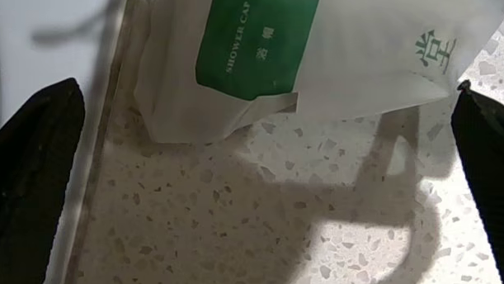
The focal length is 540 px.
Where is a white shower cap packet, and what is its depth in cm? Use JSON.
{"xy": [322, 40], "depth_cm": 12.3}
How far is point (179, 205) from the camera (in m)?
0.183
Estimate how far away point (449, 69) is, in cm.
12.1
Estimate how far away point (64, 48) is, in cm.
40.1
